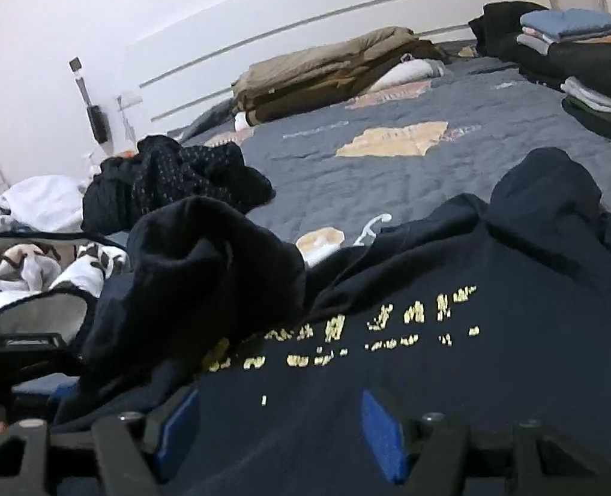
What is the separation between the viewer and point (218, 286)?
0.330 meters

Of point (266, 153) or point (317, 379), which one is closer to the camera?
point (317, 379)

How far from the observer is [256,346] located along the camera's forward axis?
1.126ft

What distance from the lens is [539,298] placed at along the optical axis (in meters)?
0.288

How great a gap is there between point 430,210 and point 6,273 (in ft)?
1.735

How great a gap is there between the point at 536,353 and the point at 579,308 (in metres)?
0.050

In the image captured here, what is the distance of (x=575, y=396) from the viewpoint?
0.207 metres

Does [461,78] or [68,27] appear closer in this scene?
[461,78]

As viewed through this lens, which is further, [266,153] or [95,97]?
[95,97]

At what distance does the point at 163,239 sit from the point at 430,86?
1.082 meters

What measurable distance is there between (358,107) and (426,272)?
3.048 feet

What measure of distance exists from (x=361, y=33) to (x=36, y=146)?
1662mm

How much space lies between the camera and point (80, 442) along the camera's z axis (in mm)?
80

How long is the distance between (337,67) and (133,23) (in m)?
0.976

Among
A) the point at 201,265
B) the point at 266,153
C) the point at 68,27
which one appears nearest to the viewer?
the point at 201,265

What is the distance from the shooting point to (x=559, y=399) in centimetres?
21.0

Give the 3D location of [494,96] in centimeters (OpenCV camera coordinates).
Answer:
(41.9, -34.4, 89.4)

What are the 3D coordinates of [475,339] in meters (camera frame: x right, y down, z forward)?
(0.115, 0.059, 0.280)

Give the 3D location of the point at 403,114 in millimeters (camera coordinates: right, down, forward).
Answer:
(221, -303, 961)

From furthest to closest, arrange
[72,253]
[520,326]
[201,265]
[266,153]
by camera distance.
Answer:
[266,153]
[72,253]
[201,265]
[520,326]

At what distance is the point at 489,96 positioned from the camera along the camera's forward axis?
91.3cm

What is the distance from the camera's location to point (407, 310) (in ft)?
1.098

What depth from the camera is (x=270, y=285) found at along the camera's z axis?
0.356 metres
